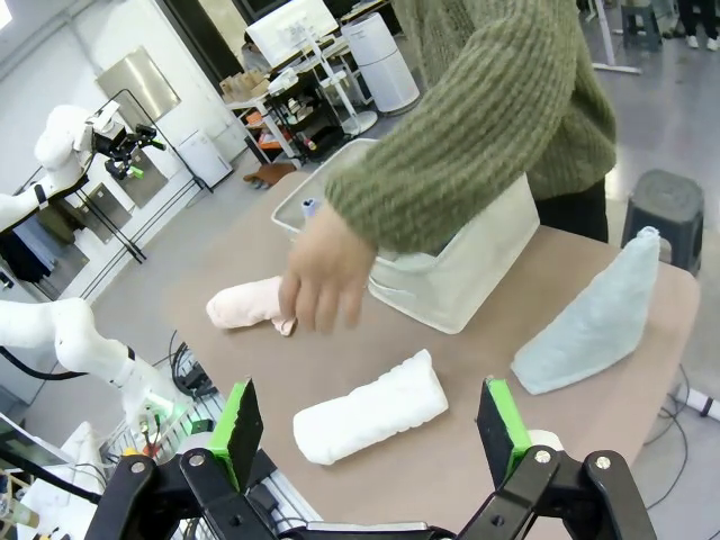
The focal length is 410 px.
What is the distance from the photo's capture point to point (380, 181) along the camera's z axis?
0.357m

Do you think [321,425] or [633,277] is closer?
[633,277]

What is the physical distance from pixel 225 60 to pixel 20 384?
4.138 meters

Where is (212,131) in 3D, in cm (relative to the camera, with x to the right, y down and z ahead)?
(-169.8, -168.0, 424.0)

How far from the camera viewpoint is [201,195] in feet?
13.679

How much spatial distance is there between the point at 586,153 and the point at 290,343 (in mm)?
648

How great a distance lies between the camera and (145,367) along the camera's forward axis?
0.964 meters

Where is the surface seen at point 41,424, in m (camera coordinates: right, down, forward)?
(-2.988, 1.362, 2.792)

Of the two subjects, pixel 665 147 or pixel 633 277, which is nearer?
pixel 633 277

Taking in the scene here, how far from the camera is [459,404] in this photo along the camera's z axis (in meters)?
0.536

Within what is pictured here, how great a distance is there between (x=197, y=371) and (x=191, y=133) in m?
3.876

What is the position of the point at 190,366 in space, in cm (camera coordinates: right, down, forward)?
(-47.5, 24.3, 105.4)

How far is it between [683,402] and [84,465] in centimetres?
190.7

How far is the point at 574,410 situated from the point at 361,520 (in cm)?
31.4

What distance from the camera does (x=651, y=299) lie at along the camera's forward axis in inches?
19.12

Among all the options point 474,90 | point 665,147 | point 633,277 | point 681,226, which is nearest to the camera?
point 474,90

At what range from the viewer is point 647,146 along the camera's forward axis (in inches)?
71.28

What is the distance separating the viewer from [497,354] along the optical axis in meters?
0.558

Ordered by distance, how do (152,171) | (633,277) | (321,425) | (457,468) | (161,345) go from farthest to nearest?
(152,171) → (161,345) → (321,425) → (457,468) → (633,277)

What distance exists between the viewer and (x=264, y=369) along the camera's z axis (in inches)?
29.45

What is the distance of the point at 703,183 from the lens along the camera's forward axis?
58.85 inches

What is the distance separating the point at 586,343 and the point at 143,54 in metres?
4.668

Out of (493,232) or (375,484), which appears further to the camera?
(493,232)
